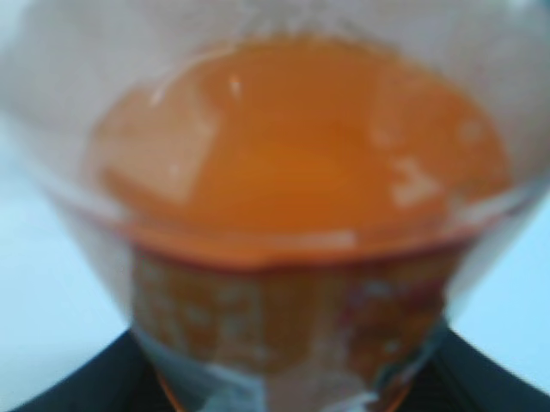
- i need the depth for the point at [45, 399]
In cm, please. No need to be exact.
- Approx. 7 centimeters
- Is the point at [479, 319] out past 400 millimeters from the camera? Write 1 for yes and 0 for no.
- 0
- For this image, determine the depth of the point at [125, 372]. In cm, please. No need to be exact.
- Approx. 8 centimeters
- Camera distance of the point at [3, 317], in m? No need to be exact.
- Approx. 0.19 meters
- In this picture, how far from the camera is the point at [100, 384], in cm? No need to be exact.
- Approx. 7 centimeters
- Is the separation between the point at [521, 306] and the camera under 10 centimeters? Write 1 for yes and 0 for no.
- 0
